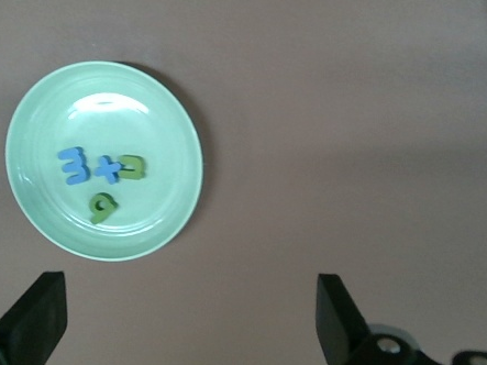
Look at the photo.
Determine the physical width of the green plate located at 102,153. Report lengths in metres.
0.197
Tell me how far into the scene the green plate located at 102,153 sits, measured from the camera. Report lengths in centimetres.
43.8
